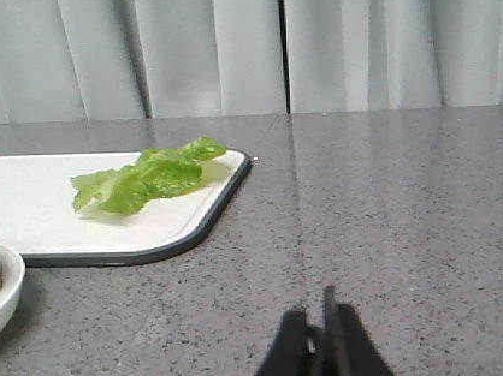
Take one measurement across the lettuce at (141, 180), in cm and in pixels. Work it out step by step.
Physical span ≈ 14.4 cm
Edge pixels: (73, 206), (225, 149)
Apparent span = √((225 − 73)² + (206 − 149)²) = 162 px
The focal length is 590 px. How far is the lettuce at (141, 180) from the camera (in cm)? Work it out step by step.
Depth = focal length × physical span / apparent span = 590 × 14.4 / 162 = 52.4 cm
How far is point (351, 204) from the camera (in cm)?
47.0
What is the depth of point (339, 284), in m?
0.352
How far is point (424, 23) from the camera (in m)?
0.718
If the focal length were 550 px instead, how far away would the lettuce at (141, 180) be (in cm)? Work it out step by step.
Depth = focal length × physical span / apparent span = 550 × 14.4 / 162 = 48.9 cm
